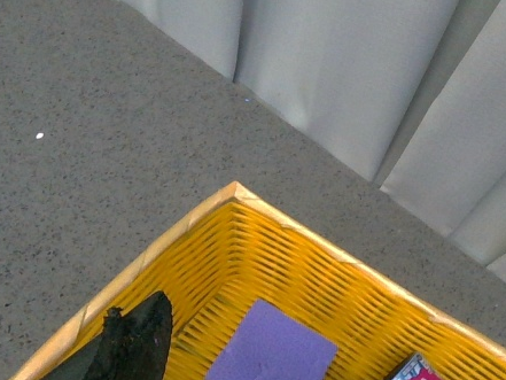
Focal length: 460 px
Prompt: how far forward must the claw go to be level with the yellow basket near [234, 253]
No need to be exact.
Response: 8 inches.

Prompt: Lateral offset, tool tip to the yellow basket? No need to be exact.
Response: My estimate is 3 inches to the left.

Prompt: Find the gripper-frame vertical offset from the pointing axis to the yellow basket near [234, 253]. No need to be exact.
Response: You'd move 5 inches down.

